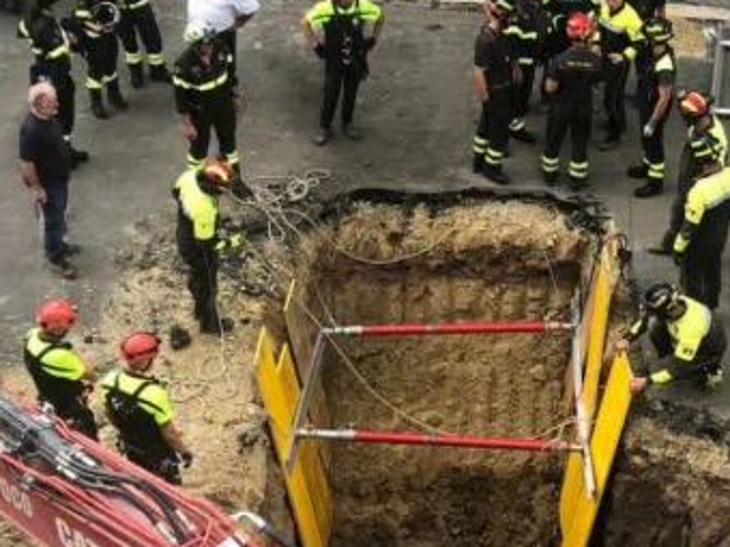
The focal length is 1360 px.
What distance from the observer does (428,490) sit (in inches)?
466

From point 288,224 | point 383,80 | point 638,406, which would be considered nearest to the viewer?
point 638,406

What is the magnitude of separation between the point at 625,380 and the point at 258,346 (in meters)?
2.53

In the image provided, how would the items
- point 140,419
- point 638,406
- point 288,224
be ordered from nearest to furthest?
point 140,419 → point 638,406 → point 288,224

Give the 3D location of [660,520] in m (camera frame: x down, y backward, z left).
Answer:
(1.79, -9.75, -2.14)

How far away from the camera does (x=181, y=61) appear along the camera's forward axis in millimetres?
11287

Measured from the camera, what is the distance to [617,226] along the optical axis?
38.2 ft

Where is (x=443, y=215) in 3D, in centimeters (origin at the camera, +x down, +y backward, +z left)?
(-50, -1182, -68)

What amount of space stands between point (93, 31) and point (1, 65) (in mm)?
1867

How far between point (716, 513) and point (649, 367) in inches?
54.0

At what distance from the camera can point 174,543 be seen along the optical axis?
6227 millimetres

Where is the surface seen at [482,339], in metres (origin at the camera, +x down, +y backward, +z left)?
(0.58, -11.85, -1.02)

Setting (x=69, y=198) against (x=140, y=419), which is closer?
(x=140, y=419)

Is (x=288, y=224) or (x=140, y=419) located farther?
(x=288, y=224)

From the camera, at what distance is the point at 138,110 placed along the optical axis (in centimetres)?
1326

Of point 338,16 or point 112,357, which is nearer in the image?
point 112,357

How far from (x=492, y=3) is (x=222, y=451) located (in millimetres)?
4782

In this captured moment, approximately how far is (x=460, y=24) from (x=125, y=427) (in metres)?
7.73

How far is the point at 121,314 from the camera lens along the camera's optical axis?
10705 mm

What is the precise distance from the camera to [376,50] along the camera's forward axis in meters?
14.2

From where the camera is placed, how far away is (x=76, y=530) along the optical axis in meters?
6.54

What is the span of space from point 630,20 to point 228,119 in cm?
371

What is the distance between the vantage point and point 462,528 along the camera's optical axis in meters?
11.6
